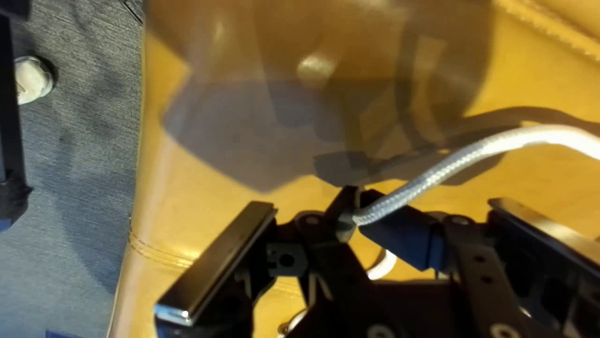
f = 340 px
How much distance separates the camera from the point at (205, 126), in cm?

17.6

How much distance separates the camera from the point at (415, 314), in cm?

8.5

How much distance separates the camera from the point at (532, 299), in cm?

11.4

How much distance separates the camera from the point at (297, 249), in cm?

12.0

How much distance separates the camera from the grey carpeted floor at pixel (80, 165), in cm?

111.3

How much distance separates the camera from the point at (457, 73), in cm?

15.3

